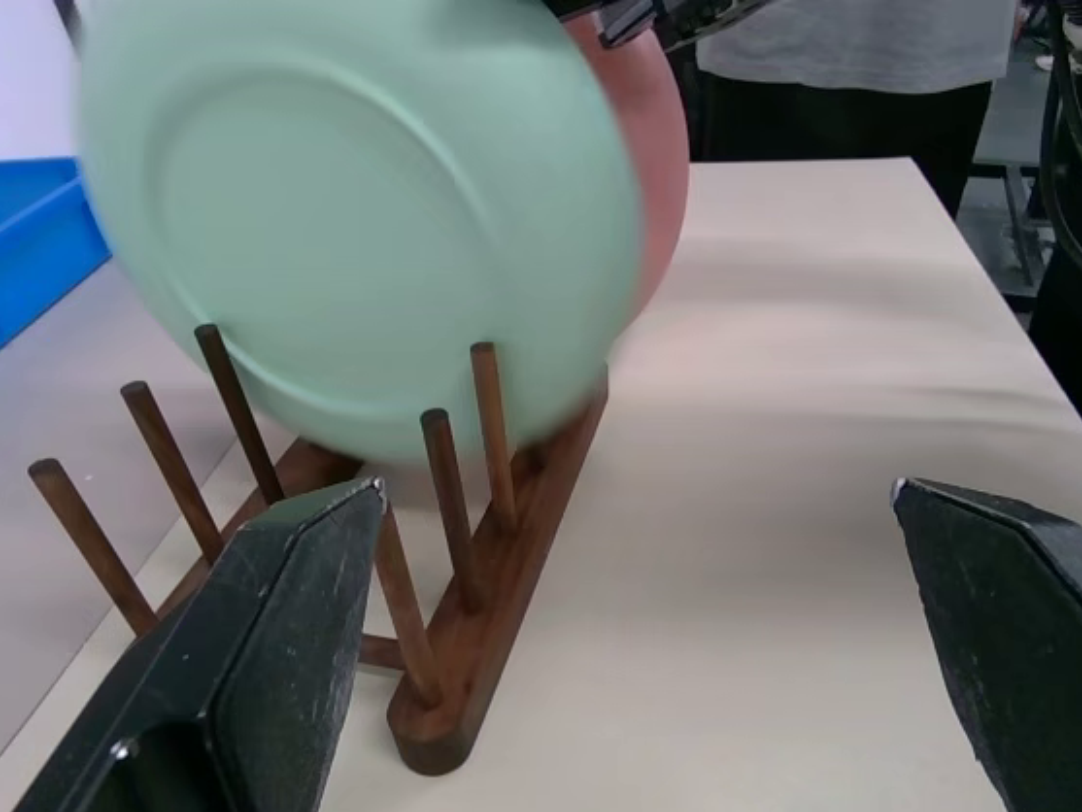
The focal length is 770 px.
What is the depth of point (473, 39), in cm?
19.4
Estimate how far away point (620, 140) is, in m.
0.220
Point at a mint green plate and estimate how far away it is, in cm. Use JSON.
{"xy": [370, 185], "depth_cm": 21.8}
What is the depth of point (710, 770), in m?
0.226
